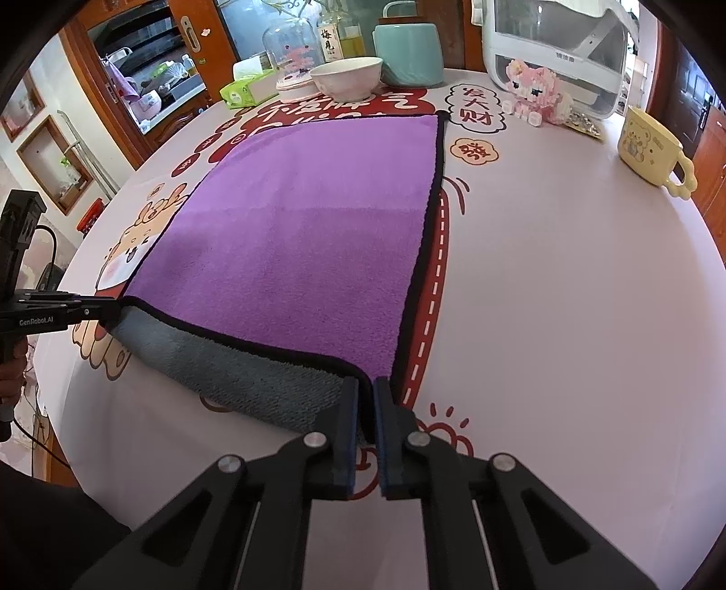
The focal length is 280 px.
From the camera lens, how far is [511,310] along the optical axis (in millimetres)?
151

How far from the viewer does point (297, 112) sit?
35.5cm

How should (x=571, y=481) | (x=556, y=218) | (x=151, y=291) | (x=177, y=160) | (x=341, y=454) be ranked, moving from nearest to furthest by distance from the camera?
(x=341, y=454)
(x=571, y=481)
(x=556, y=218)
(x=151, y=291)
(x=177, y=160)

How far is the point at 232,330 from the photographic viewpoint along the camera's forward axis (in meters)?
0.172

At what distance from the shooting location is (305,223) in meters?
0.208

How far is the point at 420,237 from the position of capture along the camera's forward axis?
0.183 meters

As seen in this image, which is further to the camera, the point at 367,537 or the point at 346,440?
the point at 367,537

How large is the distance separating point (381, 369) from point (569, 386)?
11.2 cm

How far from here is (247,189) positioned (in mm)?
251

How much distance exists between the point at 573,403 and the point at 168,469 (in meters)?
0.265

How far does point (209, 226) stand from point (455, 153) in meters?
0.254

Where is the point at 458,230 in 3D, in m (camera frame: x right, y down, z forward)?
(0.068, -0.059, 0.185)

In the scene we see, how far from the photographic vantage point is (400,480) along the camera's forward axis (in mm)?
61

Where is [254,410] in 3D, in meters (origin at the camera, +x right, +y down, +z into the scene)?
(-0.063, 0.056, 0.143)

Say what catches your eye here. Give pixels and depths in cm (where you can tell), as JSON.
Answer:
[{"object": "yellow mug", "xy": [654, 151]}, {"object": "pink block toy", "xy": [536, 91]}, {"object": "teal pot", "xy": [408, 54]}, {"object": "white bowl", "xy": [346, 79], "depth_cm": 28.7}, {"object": "worktop", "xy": [566, 282], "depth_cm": 15.2}]

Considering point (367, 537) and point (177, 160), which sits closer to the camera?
point (367, 537)

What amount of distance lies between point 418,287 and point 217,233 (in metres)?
0.190

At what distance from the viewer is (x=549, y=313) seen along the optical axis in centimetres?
14.5
